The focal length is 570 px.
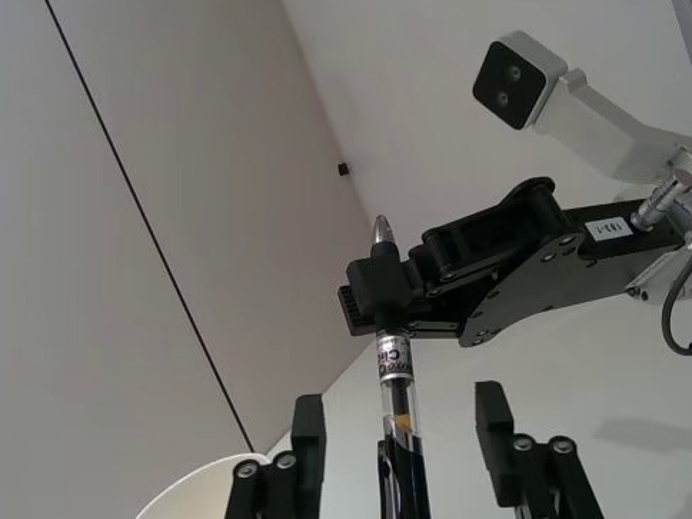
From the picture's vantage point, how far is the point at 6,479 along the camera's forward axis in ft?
1.356

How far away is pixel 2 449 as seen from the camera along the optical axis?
1.360 feet

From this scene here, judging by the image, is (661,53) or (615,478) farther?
(661,53)

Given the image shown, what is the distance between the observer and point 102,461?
18.50 inches

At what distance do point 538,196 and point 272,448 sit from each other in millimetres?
508

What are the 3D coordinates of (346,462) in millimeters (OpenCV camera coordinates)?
(1, 186, 530)

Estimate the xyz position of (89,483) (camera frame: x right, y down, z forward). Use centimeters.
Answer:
(-19.9, 17.4, 45.8)

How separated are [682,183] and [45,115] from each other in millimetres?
489

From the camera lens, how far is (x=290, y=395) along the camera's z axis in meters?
0.666

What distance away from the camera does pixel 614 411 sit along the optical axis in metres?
0.441

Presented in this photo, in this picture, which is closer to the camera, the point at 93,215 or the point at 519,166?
the point at 93,215

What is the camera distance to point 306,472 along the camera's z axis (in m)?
0.154

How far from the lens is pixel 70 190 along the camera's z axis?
0.497 m

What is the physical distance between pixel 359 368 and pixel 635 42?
0.526 metres

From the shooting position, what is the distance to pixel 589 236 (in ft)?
0.689

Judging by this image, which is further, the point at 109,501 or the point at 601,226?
the point at 109,501

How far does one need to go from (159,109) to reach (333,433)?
38.3 cm

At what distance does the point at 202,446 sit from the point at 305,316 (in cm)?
21.2

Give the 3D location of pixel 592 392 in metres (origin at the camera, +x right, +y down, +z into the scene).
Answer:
(0.212, 0.114, 0.479)

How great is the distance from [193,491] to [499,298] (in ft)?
0.792

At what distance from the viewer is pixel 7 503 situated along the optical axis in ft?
1.346

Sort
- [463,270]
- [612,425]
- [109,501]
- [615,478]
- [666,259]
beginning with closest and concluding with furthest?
[463,270]
[666,259]
[615,478]
[612,425]
[109,501]

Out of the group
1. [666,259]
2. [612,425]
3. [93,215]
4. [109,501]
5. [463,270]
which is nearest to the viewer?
[463,270]
